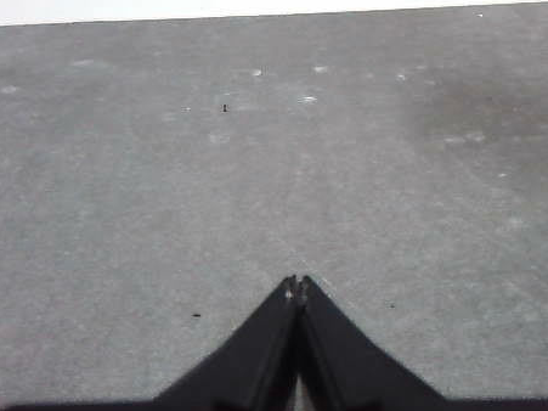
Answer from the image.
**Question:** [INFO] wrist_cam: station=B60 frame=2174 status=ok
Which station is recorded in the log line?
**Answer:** The log line records station B60.

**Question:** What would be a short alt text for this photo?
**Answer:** Black gripper above a bare, speckled grey surface

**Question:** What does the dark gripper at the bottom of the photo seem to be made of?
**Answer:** Probably black plastic

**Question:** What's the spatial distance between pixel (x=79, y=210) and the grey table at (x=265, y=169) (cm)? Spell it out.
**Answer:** Thirteen centimetres.

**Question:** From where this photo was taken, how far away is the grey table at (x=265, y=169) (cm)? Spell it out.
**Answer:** Thirty-nine centimetres.

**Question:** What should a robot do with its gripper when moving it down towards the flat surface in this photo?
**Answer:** Lower it slowly and stop before contact

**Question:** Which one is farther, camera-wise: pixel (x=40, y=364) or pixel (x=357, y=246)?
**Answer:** Pixel (x=357, y=246).

